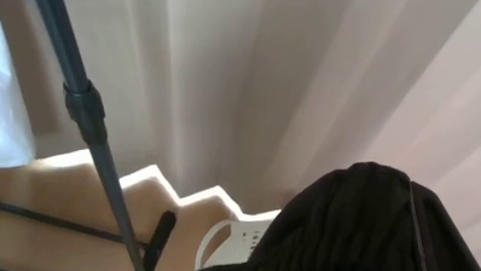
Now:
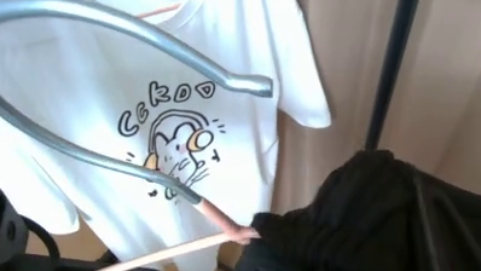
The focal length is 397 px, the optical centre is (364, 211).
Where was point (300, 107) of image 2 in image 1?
out of view
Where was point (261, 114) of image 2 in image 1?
out of view
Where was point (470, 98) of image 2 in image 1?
out of view
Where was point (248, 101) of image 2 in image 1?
out of view
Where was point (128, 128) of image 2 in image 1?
out of view
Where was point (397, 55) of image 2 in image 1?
out of view
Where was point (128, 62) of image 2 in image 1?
out of view
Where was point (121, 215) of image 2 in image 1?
out of view
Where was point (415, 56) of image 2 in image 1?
out of view
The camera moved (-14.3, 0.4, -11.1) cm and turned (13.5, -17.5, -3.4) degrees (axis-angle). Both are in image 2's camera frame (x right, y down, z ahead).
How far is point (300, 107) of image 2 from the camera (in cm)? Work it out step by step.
In image 1: out of view, so can't triangulate
Depth by eye: about 78.5 cm
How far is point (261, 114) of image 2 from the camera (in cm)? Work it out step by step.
In image 1: out of view, so can't triangulate
Depth by eye: about 76.9 cm
